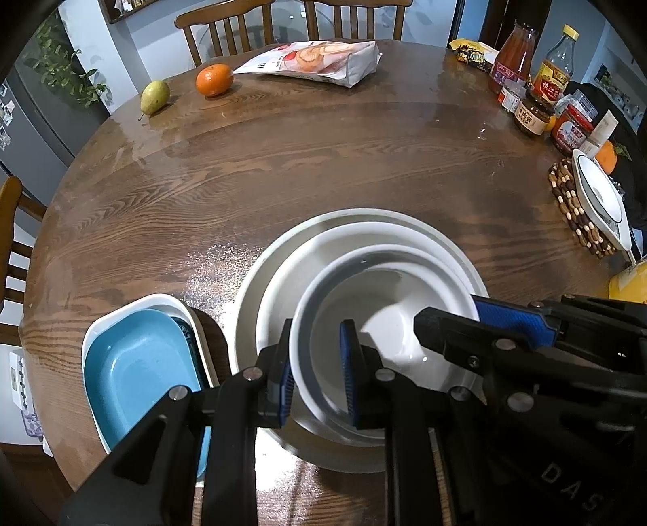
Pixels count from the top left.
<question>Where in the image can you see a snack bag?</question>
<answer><316, 60></answer>
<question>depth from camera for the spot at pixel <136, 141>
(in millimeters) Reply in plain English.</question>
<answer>278 millimeters from the camera.</answer>
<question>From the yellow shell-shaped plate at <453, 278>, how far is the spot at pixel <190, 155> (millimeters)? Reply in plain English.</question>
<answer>I don't see the yellow shell-shaped plate anywhere in the frame.</answer>
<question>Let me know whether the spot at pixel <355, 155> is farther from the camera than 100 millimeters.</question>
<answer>Yep</answer>
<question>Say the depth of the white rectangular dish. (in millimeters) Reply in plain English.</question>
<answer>Somewhere near 151 millimeters.</answer>
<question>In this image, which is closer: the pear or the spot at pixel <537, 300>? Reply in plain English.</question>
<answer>the spot at pixel <537, 300></answer>
